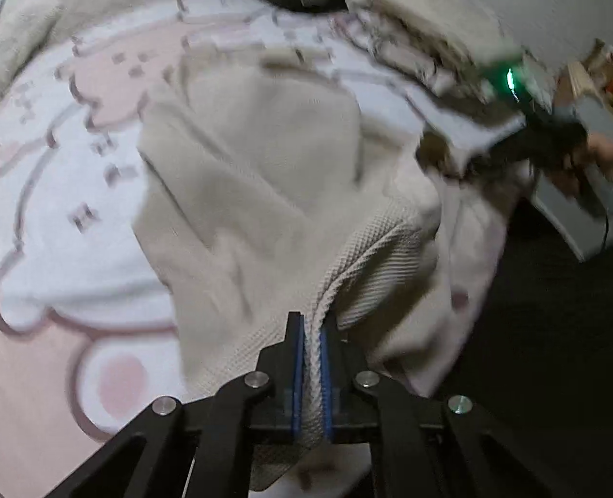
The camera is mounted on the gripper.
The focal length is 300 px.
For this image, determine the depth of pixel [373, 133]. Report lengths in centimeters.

31.9 cm

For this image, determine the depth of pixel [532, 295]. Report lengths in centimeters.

25.6 cm

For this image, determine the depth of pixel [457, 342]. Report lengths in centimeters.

22.8 cm

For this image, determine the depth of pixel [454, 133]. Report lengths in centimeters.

35.2 cm

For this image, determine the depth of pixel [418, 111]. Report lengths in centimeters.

36.3 cm

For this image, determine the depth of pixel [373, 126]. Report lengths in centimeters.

32.6 cm

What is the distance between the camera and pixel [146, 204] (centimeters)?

23.8 cm

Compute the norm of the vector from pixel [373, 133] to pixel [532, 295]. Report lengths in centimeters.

26.0 cm

